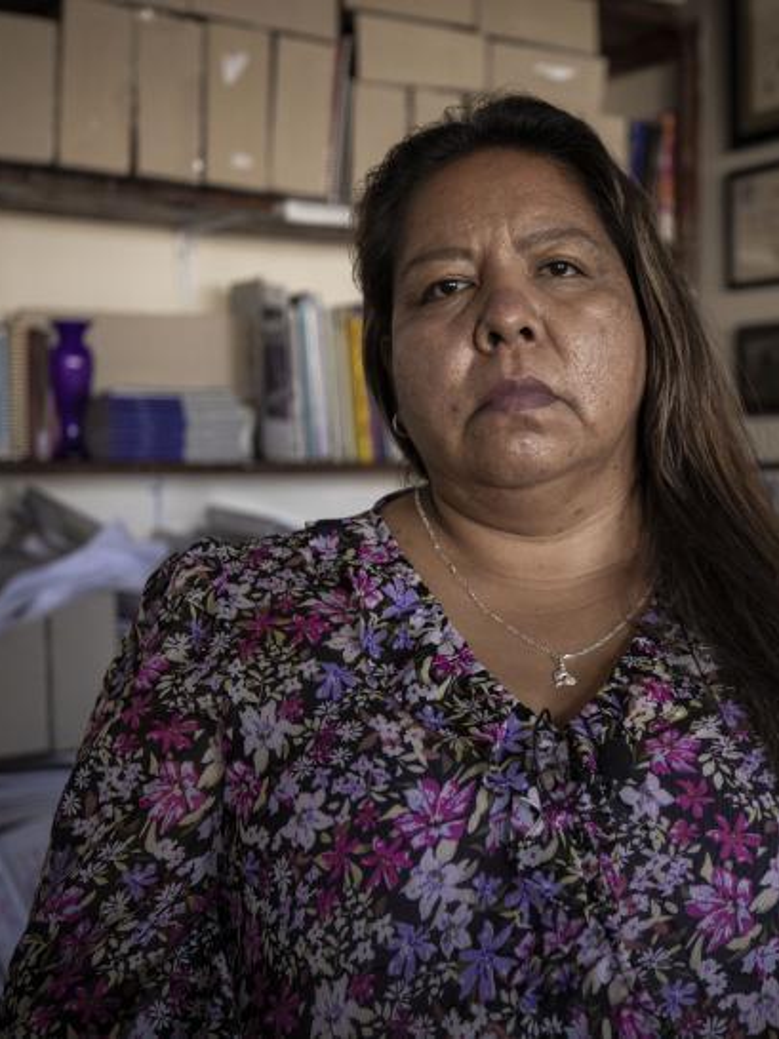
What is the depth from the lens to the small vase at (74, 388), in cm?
221.3
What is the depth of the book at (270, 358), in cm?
240.8
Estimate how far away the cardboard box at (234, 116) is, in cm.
226.2
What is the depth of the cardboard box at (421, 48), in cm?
243.6
